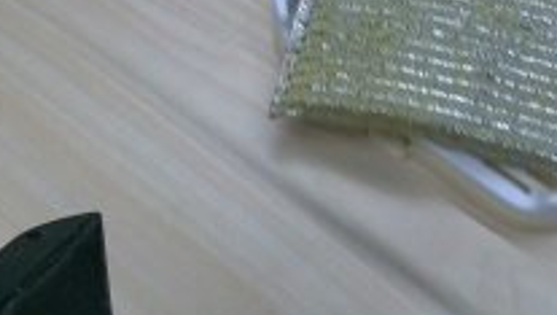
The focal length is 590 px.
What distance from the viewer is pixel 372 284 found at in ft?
0.737

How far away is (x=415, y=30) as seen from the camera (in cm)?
23.4

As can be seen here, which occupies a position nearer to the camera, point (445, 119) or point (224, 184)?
point (445, 119)

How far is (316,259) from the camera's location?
22.9cm

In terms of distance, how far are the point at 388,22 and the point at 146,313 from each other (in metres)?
0.148

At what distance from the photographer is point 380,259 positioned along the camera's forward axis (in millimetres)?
229

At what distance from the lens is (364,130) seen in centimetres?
25.6

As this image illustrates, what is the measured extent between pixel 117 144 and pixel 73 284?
0.588ft

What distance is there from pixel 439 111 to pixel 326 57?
0.160ft

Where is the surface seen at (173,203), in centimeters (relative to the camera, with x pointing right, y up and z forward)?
(-4.2, -1.9, 24.1)

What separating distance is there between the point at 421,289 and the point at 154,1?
183 millimetres

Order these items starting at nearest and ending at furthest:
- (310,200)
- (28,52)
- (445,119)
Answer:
(445,119)
(310,200)
(28,52)

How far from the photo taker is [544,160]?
213 mm

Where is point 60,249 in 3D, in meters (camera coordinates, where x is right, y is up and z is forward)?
(-0.030, -0.013, 0.081)

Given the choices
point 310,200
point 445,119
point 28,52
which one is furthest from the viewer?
point 28,52

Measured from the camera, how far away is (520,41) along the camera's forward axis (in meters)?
0.231

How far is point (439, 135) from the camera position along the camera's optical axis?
0.223 metres

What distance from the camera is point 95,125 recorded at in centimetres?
25.9

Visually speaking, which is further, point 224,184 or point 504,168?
point 224,184

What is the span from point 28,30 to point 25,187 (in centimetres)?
8.1

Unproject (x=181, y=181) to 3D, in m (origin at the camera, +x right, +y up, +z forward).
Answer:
(-0.040, -0.010, 0.246)

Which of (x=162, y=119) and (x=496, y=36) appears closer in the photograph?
(x=496, y=36)

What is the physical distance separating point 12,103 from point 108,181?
6.0 centimetres
